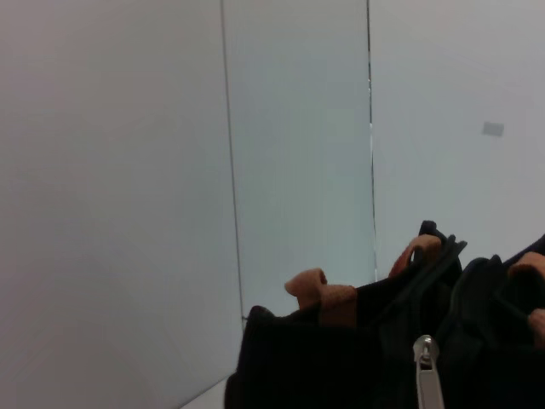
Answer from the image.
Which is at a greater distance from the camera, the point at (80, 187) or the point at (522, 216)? The point at (522, 216).
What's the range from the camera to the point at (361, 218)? 89 cm.
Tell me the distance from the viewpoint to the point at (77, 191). 44 cm.
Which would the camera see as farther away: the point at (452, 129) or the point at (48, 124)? The point at (452, 129).
